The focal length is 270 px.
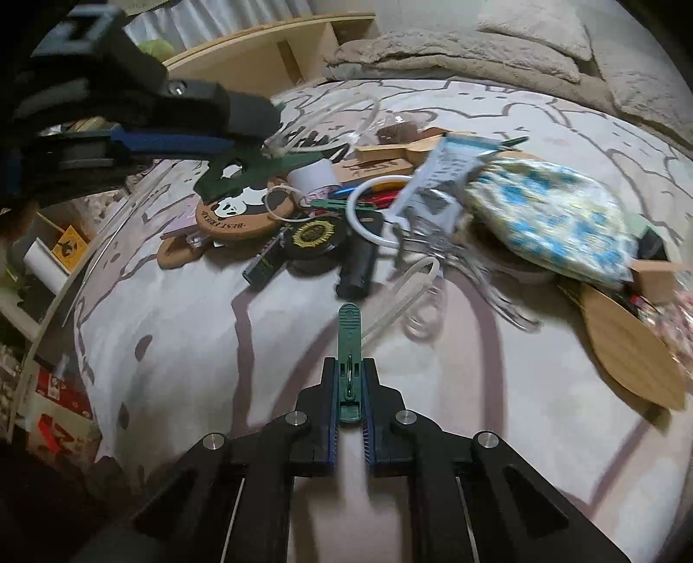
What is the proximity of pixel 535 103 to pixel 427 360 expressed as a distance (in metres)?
0.576

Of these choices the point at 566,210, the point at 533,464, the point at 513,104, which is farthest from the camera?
the point at 513,104

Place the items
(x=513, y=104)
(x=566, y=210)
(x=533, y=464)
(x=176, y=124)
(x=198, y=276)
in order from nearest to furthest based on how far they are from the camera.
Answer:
(x=176, y=124), (x=533, y=464), (x=566, y=210), (x=198, y=276), (x=513, y=104)

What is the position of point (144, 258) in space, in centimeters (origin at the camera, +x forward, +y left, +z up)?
(27.7, 27.4, 5.3)

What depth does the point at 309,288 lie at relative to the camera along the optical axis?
0.594ft

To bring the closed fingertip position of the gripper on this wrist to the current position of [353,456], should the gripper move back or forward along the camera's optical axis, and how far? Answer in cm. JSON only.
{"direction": "back", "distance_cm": 2.3}

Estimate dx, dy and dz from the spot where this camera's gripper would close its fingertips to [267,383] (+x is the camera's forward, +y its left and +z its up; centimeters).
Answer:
(1.2, 4.7, -1.2)

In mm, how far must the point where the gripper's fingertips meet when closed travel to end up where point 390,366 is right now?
20

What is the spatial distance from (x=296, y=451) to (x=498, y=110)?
527 millimetres

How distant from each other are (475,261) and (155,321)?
263mm

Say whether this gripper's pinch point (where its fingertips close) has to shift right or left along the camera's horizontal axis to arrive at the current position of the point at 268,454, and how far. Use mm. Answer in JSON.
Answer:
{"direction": "left", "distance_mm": 23}

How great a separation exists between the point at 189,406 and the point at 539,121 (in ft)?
1.805

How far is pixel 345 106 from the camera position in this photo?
491 mm

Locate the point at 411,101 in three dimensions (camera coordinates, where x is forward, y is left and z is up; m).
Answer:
(0.433, -0.129, 0.406)

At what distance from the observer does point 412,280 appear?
158 mm

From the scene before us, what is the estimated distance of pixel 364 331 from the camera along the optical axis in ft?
0.482

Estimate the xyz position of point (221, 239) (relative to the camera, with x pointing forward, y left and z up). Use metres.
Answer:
(0.201, 0.107, 0.049)

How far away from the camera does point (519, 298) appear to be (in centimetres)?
13.1

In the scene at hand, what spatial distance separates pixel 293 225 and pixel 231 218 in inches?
2.25

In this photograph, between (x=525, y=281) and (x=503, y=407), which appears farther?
(x=525, y=281)

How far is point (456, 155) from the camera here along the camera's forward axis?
16.9 cm

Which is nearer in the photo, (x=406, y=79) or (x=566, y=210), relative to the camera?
(x=566, y=210)

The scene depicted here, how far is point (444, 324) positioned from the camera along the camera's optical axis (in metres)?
0.136

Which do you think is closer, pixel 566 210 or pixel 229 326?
pixel 566 210

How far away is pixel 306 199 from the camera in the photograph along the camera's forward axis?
8.27 inches

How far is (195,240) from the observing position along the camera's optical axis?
23.2cm

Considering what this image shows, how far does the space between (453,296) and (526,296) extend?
0.046m
